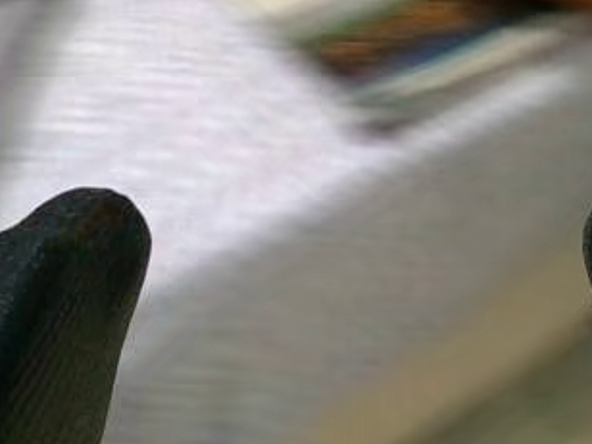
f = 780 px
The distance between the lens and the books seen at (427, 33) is 508 mm.
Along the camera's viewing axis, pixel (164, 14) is 559 mm out.
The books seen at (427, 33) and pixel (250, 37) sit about 121 mm from each other.
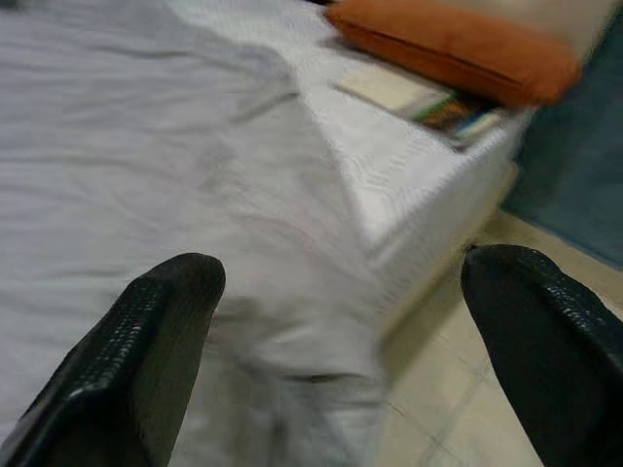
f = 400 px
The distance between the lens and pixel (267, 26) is 913 mm.
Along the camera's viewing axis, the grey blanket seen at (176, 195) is 432 mm out.
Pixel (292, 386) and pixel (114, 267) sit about 197 mm from each other.
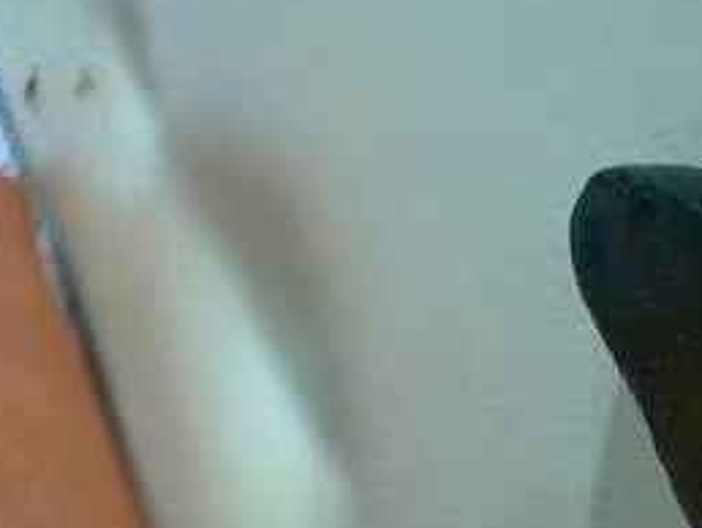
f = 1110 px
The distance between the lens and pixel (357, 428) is 214 mm.
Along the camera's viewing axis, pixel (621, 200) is 101 mm out.
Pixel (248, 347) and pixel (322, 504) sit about 48 mm from each other.
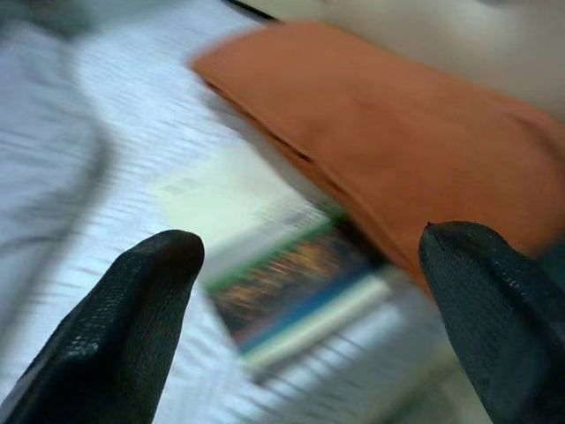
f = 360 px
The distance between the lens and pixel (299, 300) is 333 mm.
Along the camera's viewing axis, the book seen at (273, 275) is 352 mm out.
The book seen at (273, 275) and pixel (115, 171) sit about 279 mm from each other.
